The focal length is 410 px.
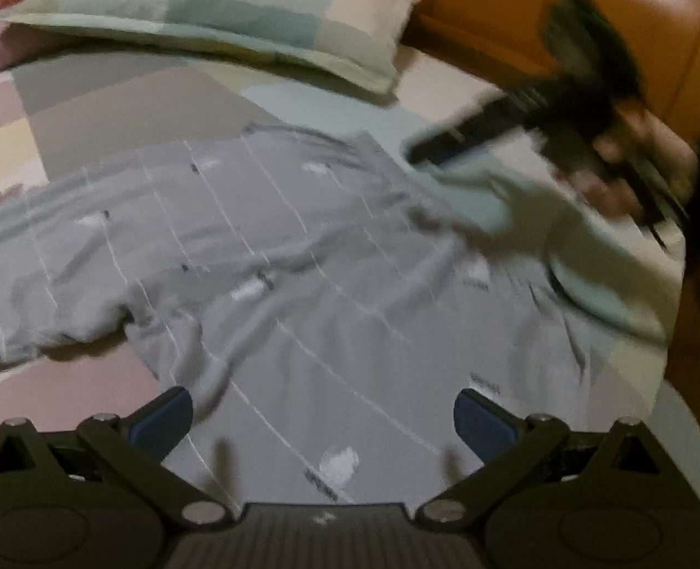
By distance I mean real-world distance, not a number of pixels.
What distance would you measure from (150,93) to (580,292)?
510 millimetres

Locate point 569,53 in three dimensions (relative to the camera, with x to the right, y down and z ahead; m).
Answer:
(0.160, -0.166, 0.231)

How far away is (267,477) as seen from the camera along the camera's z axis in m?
0.17

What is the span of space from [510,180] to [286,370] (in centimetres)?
33.4

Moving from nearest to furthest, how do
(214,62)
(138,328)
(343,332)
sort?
(138,328)
(343,332)
(214,62)

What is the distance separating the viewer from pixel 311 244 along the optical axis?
0.27 metres

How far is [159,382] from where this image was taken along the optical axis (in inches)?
7.53

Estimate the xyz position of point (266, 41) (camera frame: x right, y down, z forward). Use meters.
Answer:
(-0.109, -0.334, 0.485)

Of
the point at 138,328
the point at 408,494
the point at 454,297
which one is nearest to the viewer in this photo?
the point at 408,494

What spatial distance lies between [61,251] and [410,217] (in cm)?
25.9

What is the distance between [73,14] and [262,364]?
68.3 centimetres

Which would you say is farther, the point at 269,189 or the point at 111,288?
the point at 269,189

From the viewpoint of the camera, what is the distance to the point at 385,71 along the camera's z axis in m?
0.48

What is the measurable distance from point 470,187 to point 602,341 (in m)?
0.19

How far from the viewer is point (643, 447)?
0.238ft

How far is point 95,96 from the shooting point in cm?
40.2

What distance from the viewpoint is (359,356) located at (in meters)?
0.23

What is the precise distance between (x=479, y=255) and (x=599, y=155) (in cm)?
12.2

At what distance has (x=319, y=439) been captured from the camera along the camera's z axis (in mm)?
192

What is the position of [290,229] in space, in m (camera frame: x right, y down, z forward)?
(-0.041, -0.039, 0.283)

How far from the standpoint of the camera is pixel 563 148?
25.1 centimetres

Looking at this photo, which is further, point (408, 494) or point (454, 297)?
point (454, 297)
